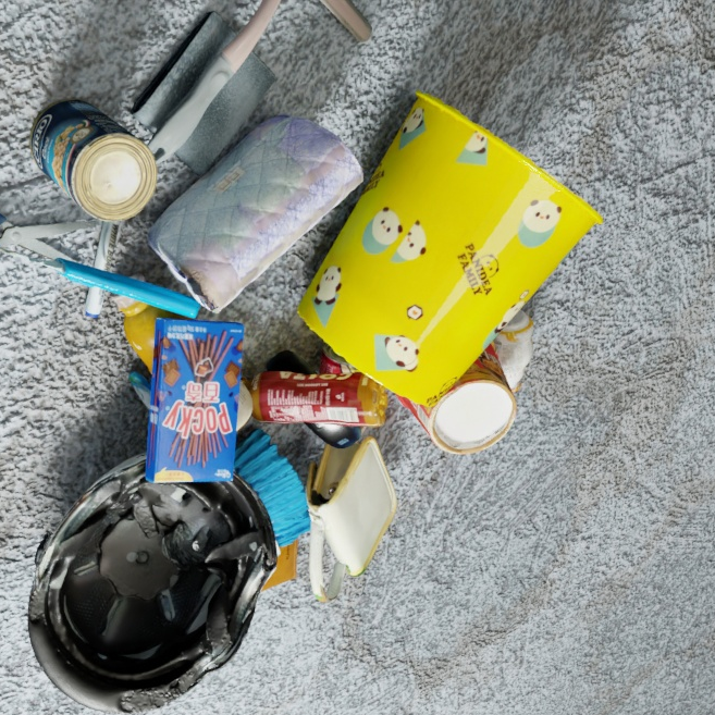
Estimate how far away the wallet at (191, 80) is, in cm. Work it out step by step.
Edges: (279, 1), (155, 155)
Real size parallel to the image plane ~ 18.3 cm
Size in pixels = sqrt((279 - 155)**2 + (155 - 1)**2) = 198 px
Focal length ~ 1000 px
Distance = focal length * real size / size in pixels = 1000 * 18.3 / 198 = 92.4 cm
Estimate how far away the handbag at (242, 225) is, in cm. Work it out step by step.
Edges: (175, 278), (333, 134)
Real size parallel to the image plane ~ 20.0 cm
Size in pixels = sqrt((333 - 175)**2 + (278 - 134)**2) = 214 px
Distance = focal length * real size / size in pixels = 1000 * 20.0 / 214 = 93.5 cm
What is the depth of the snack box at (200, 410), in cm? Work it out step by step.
Edges: (200, 320), (189, 481)
Real size parallel to the image plane ~ 15.6 cm
Size in pixels = sqrt((200 - 189)**2 + (481 - 320)**2) = 161 px
Distance = focal length * real size / size in pixels = 1000 * 15.6 / 161 = 96.9 cm
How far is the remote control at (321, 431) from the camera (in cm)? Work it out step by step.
Edges: (273, 356), (350, 446)
Real size parallel to the image plane ~ 13.3 cm
Size in pixels = sqrt((350 - 273)**2 + (446 - 356)**2) = 118 px
Distance = focal length * real size / size in pixels = 1000 * 13.3 / 118 = 112.7 cm
